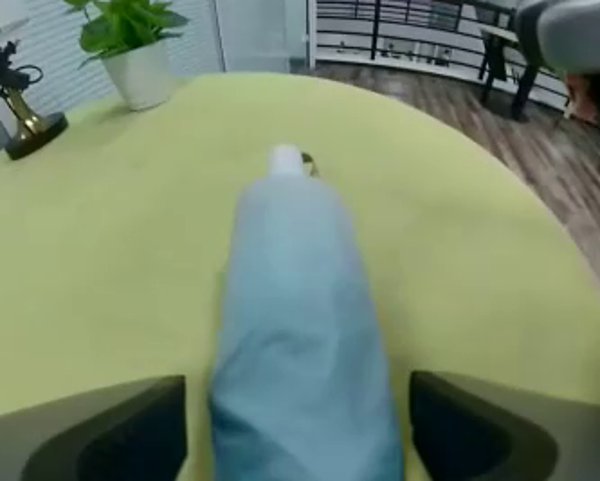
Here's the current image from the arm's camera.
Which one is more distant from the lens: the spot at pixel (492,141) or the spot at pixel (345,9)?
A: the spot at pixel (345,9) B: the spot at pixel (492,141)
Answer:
A: the spot at pixel (345,9)
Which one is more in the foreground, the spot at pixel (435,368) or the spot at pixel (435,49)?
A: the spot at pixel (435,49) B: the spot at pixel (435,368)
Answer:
B: the spot at pixel (435,368)
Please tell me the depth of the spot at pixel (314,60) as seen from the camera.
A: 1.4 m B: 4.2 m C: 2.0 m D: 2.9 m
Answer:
D: 2.9 m
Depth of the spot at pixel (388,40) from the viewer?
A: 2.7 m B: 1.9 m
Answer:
A: 2.7 m
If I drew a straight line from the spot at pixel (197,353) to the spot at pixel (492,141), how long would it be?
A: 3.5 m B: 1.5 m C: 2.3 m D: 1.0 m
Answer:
C: 2.3 m
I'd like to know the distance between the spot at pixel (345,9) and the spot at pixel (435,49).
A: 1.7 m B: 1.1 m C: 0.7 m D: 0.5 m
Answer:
B: 1.1 m
